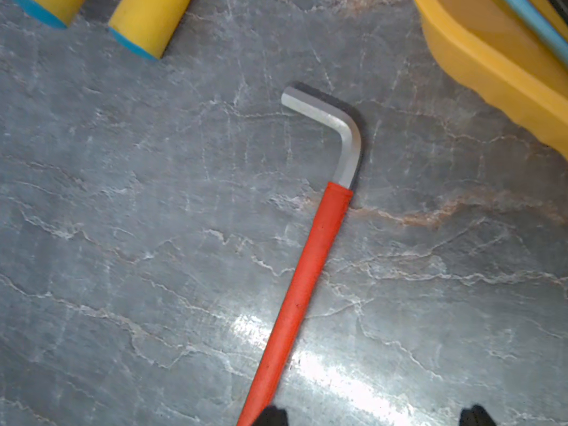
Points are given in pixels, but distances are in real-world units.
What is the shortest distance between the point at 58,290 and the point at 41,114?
9.8cm

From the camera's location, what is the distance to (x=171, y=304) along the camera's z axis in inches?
8.88

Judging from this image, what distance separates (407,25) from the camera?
18.2 cm

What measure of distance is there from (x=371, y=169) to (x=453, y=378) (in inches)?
4.40

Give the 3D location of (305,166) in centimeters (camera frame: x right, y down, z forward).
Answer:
(1.3, -2.4, 19.9)

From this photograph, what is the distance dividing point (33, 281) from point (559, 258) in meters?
0.300

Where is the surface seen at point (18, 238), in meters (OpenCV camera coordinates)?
(-0.153, 0.015, 0.258)

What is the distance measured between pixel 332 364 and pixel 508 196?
12.6cm

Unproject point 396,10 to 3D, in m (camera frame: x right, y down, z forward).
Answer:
(0.060, -0.099, 0.184)

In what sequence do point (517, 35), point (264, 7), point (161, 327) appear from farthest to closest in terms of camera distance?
1. point (161, 327)
2. point (264, 7)
3. point (517, 35)

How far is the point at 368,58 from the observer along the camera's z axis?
189mm

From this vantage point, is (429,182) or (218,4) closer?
(429,182)

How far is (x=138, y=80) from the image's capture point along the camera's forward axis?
23.2 centimetres

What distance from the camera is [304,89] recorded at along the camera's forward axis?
20.0 cm

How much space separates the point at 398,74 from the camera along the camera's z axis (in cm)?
18.4

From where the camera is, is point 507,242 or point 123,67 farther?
point 123,67

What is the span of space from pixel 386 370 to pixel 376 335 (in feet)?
0.060

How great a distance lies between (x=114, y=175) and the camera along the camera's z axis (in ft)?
0.778

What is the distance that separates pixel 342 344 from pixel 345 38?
0.153 meters

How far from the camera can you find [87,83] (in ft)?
0.796

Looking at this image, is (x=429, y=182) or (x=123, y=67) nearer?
(x=429, y=182)

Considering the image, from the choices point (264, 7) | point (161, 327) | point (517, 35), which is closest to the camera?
point (517, 35)

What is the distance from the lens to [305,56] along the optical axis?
0.656 feet
